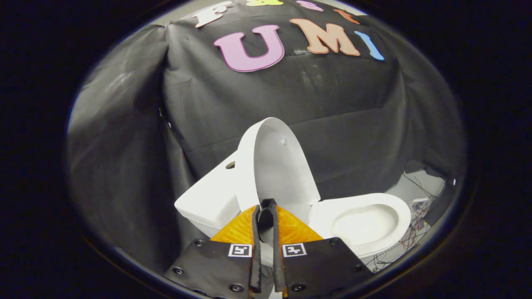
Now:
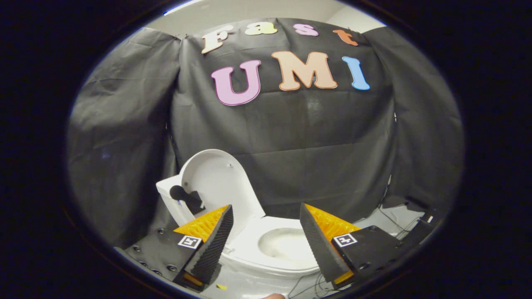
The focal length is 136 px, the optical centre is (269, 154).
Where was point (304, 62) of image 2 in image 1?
[325, 30]
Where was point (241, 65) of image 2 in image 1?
[254, 30]
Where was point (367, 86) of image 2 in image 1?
[382, 57]
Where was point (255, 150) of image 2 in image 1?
[289, 121]
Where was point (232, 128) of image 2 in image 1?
[255, 98]
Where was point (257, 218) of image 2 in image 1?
[315, 204]
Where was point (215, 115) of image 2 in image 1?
[228, 85]
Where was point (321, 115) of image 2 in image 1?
[350, 80]
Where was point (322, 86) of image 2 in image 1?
[348, 53]
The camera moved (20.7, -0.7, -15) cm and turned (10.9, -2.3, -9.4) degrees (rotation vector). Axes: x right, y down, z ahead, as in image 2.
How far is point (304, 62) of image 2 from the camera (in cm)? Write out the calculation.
Match in image 1: (325, 30)
Lens distortion: too large to triangulate
Depth by eye ≈ 58.0 cm
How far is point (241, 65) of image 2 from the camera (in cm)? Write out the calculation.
Match in image 1: (254, 30)
Lens distortion: too large to triangulate
Depth by eye ≈ 62.0 cm
